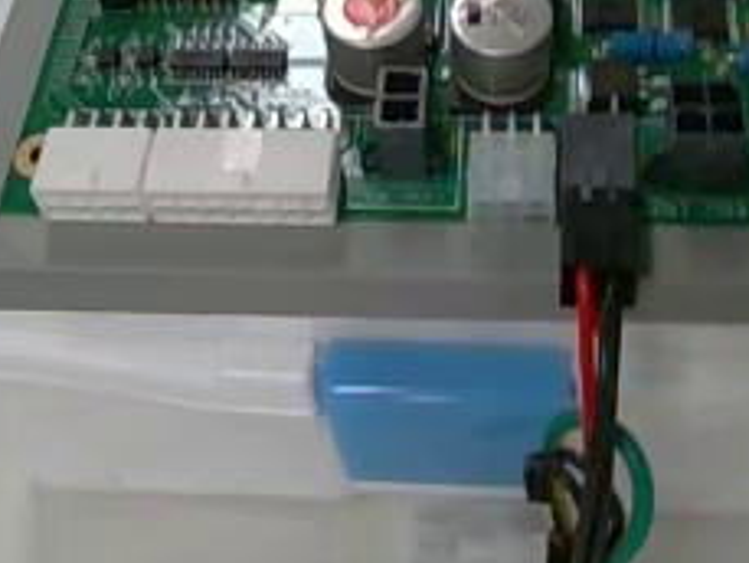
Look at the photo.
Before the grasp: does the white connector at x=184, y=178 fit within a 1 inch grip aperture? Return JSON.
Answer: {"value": true}
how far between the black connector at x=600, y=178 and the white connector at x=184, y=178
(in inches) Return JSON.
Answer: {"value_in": 2.7}
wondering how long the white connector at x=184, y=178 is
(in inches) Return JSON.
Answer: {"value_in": 1.3}
